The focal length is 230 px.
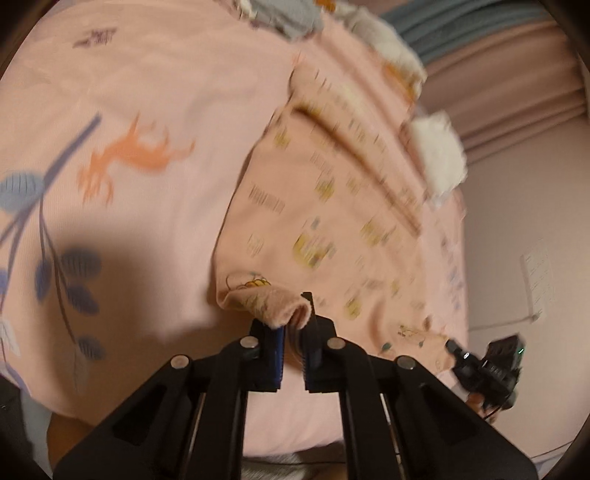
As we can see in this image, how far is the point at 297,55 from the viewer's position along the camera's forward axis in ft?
1.029

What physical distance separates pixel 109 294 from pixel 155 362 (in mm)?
39

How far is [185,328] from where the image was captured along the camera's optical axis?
0.326ft

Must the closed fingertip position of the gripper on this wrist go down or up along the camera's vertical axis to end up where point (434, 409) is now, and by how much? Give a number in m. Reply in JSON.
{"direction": "down", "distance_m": 0.020}

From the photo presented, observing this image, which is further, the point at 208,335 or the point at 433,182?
the point at 433,182

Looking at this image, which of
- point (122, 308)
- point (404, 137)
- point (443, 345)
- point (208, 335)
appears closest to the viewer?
point (122, 308)

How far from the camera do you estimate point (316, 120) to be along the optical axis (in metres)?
0.241

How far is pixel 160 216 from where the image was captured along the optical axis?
10.6 cm

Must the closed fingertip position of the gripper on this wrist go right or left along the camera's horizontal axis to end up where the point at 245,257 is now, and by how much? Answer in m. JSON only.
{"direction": "left", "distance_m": 0.031}

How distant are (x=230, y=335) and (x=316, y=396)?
84mm

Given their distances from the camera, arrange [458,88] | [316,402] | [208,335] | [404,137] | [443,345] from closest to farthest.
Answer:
1. [208,335]
2. [316,402]
3. [443,345]
4. [404,137]
5. [458,88]

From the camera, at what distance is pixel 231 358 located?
0.069 metres

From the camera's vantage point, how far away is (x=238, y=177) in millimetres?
153

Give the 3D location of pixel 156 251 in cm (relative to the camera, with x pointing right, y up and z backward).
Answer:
(-7.2, -0.5, -10.1)

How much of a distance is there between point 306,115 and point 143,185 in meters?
0.202

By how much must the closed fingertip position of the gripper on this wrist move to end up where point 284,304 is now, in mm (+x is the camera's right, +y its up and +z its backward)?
(-5, 9, 41)

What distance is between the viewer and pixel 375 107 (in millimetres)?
532

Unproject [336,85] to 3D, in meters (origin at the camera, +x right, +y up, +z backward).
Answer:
(0.085, 0.324, -0.384)

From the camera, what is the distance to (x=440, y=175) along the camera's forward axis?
575 millimetres

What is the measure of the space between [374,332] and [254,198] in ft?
0.530

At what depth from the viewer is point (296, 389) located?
0.424 ft

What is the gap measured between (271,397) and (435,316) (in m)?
0.413

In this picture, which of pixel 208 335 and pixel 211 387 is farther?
pixel 208 335

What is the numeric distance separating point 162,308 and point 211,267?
37 mm

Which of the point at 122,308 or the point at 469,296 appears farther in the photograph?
the point at 469,296

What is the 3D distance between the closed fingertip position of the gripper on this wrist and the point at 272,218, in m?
0.061

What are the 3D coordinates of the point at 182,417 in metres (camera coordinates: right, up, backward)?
(-0.035, -0.055, -0.047)
